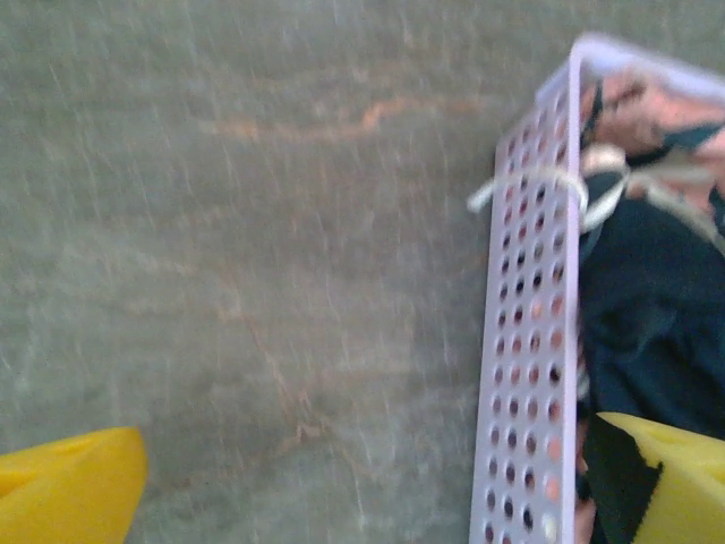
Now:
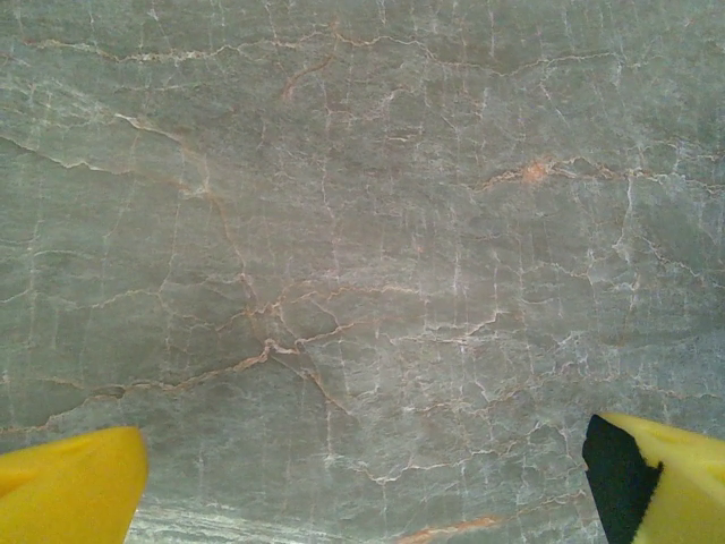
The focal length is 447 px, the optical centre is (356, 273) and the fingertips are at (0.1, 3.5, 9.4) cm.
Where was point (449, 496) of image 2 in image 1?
out of view
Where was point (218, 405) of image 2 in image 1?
[265, 485]
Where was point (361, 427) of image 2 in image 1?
[386, 490]
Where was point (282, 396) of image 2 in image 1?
[316, 470]
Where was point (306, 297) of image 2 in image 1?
[326, 384]
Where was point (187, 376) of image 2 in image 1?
[238, 464]
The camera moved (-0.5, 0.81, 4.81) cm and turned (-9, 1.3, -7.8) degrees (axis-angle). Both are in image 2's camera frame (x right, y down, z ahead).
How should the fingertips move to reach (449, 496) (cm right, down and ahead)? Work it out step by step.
In image 1: out of view, so can't triangulate
Estimated depth ≈ 19.9 cm
Right of the camera ≈ 4.1 cm
Down from the camera ≈ 10.1 cm
From the fingertips = (right, down, depth) − fingertips = (4.1, 10.1, 19.9) − (0.1, 3.5, 9.4) = (4.0, 6.6, 10.5) cm
Would closing now pinch that exact spot? no
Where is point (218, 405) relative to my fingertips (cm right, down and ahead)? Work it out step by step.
In image 1: (265, 485)
Lens distortion: small
Without the rotation = (265, 485) rotated by (9, -1.3, 7.8) degrees = (238, 392)
Parallax in x = 238 − 218 = 20 px
Pixels from centre = 238 − 356 = -118 px
Depth = (focal length × move right − pixels from centre × move ahead) / parallax = (447 × (-0.5) − (-118) × 4.81) / 20 = (-223.5 − (-567.58)) / 20 = 344.08 / 20 = 17.2 cm
Right of the camera = (x − centre x) × depth / focal length = (218 − 356) × 17.2 / 447 = -5.3 cm
Down from the camera = (y − centre y) × depth / focal length = (405 − 273) × 17.2 / 447 = 5.1 cm
From the fingertips = (right, down, depth) − fingertips = (-5.3, 5.1, 17.2) − (0.1, 3.5, 9.4) = (-5.4, 1.6, 7.8) cm
Would closing now pinch that exact spot? no
